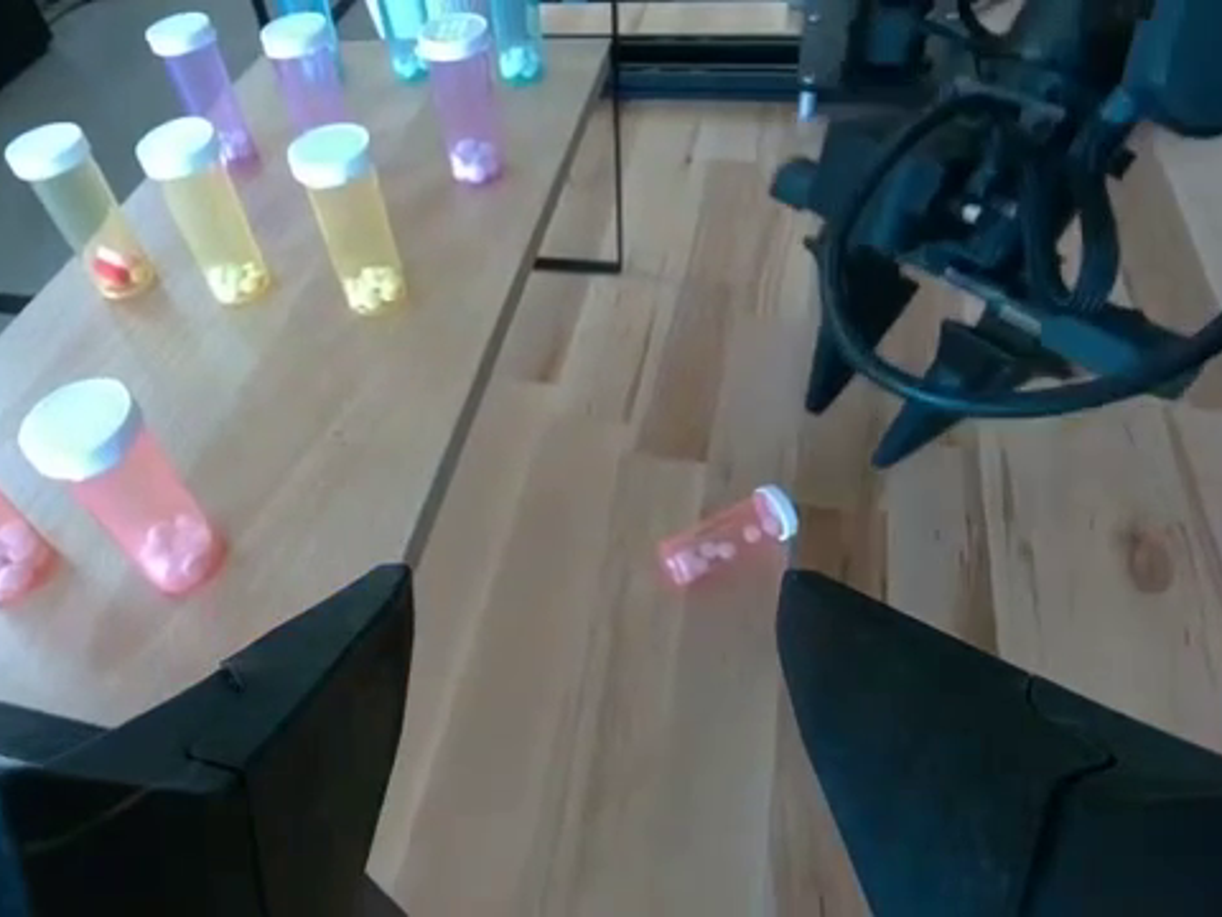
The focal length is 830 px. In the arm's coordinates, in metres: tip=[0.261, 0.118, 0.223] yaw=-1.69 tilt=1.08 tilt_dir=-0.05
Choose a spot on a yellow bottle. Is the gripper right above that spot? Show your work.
Yellow bottle: at (332, 164)
Where the gripper would land: below the image
Offset right in the image ≈ -0.079 m
Offset up in the image ≈ 0.184 m
Image right, in the arm's axes = (cos(yaw), sin(yaw)) = (cos(-1.69), sin(-1.69)) = (-0.119, -0.993)
Image up, in the arm's axes = (-sin(yaw), cos(yaw)) = (0.993, -0.119)
Move = offset right × image right + offset up × image up = -0.079 × (-0.119, -0.993) + 0.184 × (0.993, -0.119) = (0.192, 0.057) m
Target = tip + move = (0.261, 0.118) + (0.192, 0.057) = (0.453, 0.175) m
Distance to move = √(0.192² + 0.057²) = 0.200 m
Lined up (within 0.02 m)? 0.200 ≥ 0.02, so no
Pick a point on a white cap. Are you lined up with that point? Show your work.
White cap: at (82, 424)
Where the gripper would land: below the image
Offset right in the image ≈ -0.121 m
Offset up in the image ≈ 0.076 m
Image right, in the arm's axes = (cos(yaw), sin(yaw)) = (cos(-1.69), sin(-1.69)) = (-0.119, -0.993)
Image up, in the arm's axes = (-sin(yaw), cos(yaw)) = (0.993, -0.119)
Move = offset right × image right + offset up × image up = -0.121 × (-0.119, -0.993) + 0.076 × (0.993, -0.119) = (0.090, 0.111) m
Target = tip + move = (0.261, 0.118) + (0.090, 0.111) = (0.351, 0.229) m
Distance to move = √(0.090² + 0.111²) = 0.143 m
Lined up (within 0.02 m)? 0.143 ≥ 0.02, so no
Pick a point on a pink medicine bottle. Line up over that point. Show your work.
Pink medicine bottle: at (749, 526)
Where the gripper would land: below the image
Offset right in the image ≈ 0.062 m
Offset up in the image ≈ 0.188 m
Image right, in the arm's axes = (cos(yaw), sin(yaw)) = (cos(-1.69), sin(-1.69)) = (-0.119, -0.993)
Image up, in the arm's axes = (-sin(yaw), cos(yaw)) = (0.993, -0.119)
Move = offset right × image right + offset up × image up = 0.062 × (-0.119, -0.993) + 0.188 × (0.993, -0.119) = (0.179, -0.084) m
Target = tip + move = (0.261, 0.118) + (0.179, -0.084) = (0.440, 0.034) m
Distance to move = √(0.179² + (-0.084)²) = 0.198 m
Lined up before moving (within 0.02 m)? 0.198 ≥ 0.02, so no
